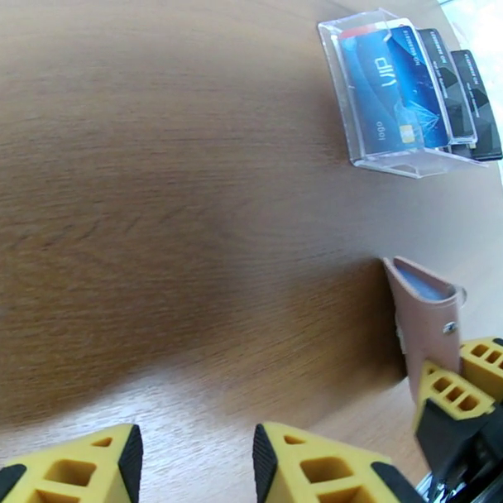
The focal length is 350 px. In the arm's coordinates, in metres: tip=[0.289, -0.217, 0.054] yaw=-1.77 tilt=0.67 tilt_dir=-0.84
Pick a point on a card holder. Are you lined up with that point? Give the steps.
Card holder: at (423, 318)
Where the gripper would land if lowered vertically: (158, 386)
Offset right in the image ≈ 0.134 m
Offset up in the image ≈ 0.020 m
Image right, in the arm's axes = (cos(yaw), sin(yaw)) = (cos(-1.77), sin(-1.77)) = (-0.198, -0.980)
Image up, in the arm's axes = (-sin(yaw), cos(yaw)) = (0.980, -0.198)
Move = offset right × image right + offset up × image up = 0.134 × (-0.198, -0.980) + 0.020 × (0.980, -0.198) = (-0.007, -0.135) m
New position = tip + move = (0.289, -0.217) + (-0.007, -0.135) = (0.282, -0.352) m
Distance to move = √((-0.007)² + (-0.135)²) = 0.135 m
Lined up (within 0.02 m)? 0.135 ≥ 0.02, so no
